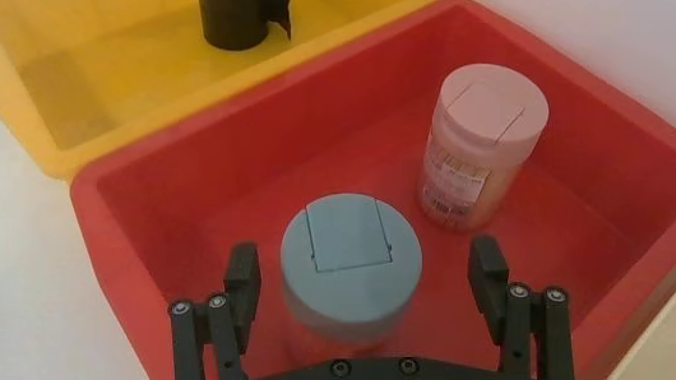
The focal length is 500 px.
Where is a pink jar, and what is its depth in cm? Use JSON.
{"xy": [490, 114], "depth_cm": 22.2}
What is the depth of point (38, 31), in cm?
32.7
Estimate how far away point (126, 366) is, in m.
0.225
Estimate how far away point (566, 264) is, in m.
0.264
